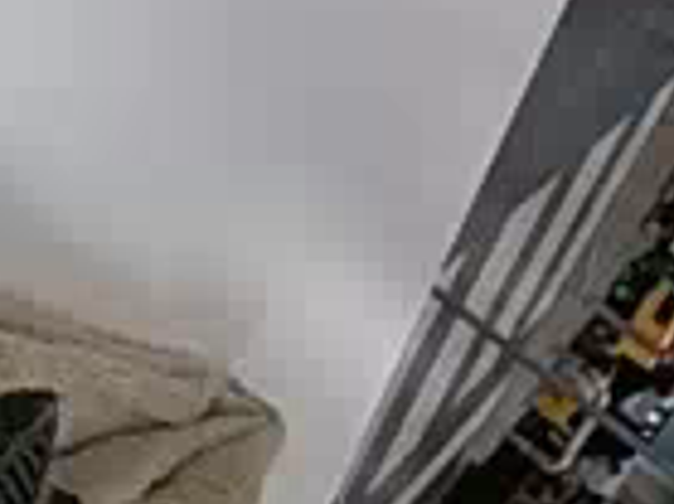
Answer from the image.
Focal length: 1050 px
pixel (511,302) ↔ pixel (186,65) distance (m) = 5.40
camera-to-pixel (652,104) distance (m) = 5.62
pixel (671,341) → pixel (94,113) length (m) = 7.80
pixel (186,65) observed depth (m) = 0.31
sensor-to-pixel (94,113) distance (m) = 0.29
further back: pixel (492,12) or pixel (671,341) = pixel (671,341)
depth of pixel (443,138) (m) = 0.54
